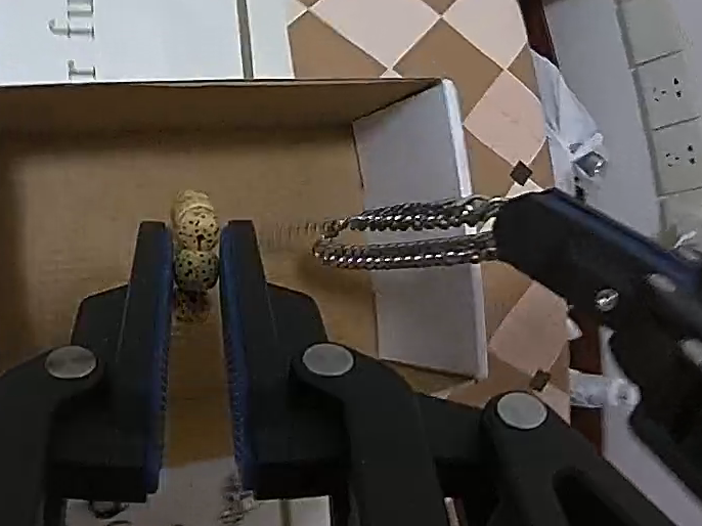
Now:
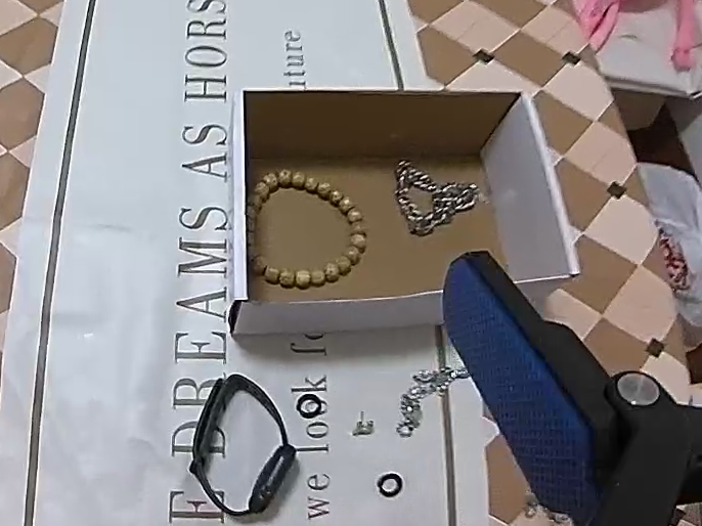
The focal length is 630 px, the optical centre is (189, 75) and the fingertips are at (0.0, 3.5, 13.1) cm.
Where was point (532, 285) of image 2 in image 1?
[419, 369]
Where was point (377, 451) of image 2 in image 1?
out of view
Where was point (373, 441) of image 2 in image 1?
out of view
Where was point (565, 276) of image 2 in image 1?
[468, 377]
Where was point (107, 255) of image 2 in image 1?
out of view
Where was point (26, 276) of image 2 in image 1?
out of view
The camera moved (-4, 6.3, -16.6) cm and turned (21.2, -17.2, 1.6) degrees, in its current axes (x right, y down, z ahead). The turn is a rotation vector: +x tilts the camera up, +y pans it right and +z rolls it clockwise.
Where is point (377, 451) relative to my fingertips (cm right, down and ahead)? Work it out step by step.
In image 1: out of view, so can't triangulate
Depth by eye ≈ 28.4 cm
Right of the camera ≈ 10.1 cm
Down from the camera ≈ 20.2 cm
Offset = (right, down, depth) − fingertips = (10.1, 20.2, 28.4) − (0.0, 3.5, 13.1) = (10.1, 16.7, 15.3) cm
Is that point where the fingertips would close? no
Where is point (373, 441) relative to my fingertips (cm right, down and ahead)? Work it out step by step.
In image 1: out of view, so can't triangulate
Depth by eye ≈ 28.7 cm
Right of the camera ≈ 9.9 cm
Down from the camera ≈ 19.7 cm
Offset = (right, down, depth) − fingertips = (9.9, 19.7, 28.7) − (0.0, 3.5, 13.1) = (9.9, 16.2, 15.6) cm
Is that point where the fingertips would close? no
